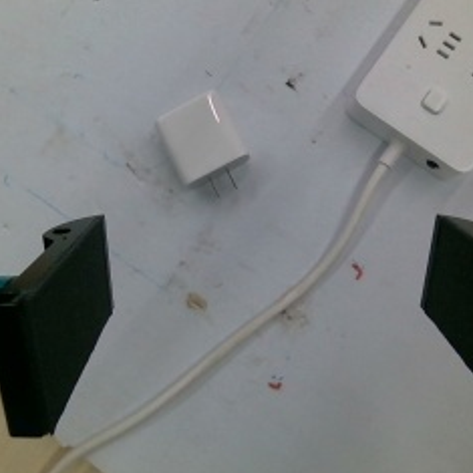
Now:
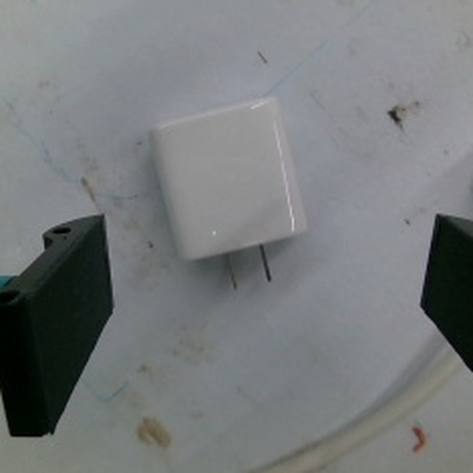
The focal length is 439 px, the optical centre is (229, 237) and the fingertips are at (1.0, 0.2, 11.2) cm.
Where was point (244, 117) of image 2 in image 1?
[201, 103]
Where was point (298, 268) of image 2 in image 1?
[256, 183]
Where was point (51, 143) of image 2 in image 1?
[106, 149]
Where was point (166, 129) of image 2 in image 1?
[162, 121]
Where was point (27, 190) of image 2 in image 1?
[98, 177]
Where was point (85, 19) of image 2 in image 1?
[111, 79]
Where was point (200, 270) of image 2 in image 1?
[199, 196]
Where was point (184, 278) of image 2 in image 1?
[192, 204]
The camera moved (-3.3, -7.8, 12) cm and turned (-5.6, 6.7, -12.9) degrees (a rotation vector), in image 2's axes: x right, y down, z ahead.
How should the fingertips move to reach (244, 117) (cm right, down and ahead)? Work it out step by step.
In image 1: (201, 103)
Lens distortion: small
Without the rotation = (201, 103) rotated by (5.6, -6.7, 12.9) degrees = (185, 44)
Shift in y = 44 - 117 = -73 px
Pixels from centre = 44 - 237 = -193 px
Depth = (focal length * move down - pixels from centre * move ahead) / shift = (439 * (-7.8) - (-193) * 12) / (-73) = (-3424.2 - (-2316)) / (-73) = -1108.2 / (-73) = 15.2 cm
Right of the camera = (x - centre x) * depth / focal length = (244 - 229) * 15.2 / 439 = 0.5 cm
Down from the camera = (y - centre y) * depth / focal length = (117 - 237) * 15.2 / 439 = -4.2 cm
From the fingertips = (right, down, depth) - fingertips = (0.5, -4.2, 15.2) - (1.0, 0.2, 11.2) = (-0.5, -4.4, 4.0) cm
Would closing now pinch that exact spot? no
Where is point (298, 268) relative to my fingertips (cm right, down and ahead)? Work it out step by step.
In image 1: (256, 183)
Lens distortion: small
Without the rotation = (256, 183) rotated by (5.6, -6.7, 12.9) degrees = (221, 141)
Shift in y = 141 - 268 = -127 px
Pixels from centre = 141 - 237 = -96 px
Depth = (focal length * move down - pixels from centre * move ahead) / shift = (439 * (-7.8) - (-96) * 12) / (-127) = (-3424.2 - (-1152)) / (-127) = -2272.2 / (-127) = 17.9 cm
Right of the camera = (x - centre x) * depth / focal length = (298 - 229) * 17.9 / 439 = 2.8 cm
Down from the camera = (y - centre y) * depth / focal length = (268 - 237) * 17.9 / 439 = 1.3 cm
From the fingertips = (right, down, depth) - fingertips = (2.8, 1.3, 17.9) - (1.0, 0.2, 11.2) = (1.8, 1.1, 6.7) cm
Would closing now pinch that exact spot? no
